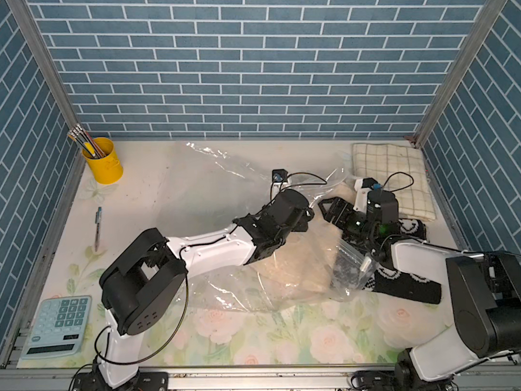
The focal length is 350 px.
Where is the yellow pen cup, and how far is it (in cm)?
(107, 169), 105.3 cm
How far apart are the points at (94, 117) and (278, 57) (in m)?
0.645
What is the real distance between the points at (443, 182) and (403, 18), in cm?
53.9
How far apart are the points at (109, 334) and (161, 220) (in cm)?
46.9
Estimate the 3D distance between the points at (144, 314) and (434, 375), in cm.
51.1
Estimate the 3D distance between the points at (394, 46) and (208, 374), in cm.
97.4
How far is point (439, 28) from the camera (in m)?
0.957
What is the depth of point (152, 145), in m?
1.224
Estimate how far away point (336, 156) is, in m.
1.187
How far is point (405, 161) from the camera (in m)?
1.112
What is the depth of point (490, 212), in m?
0.936
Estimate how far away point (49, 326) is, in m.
0.820
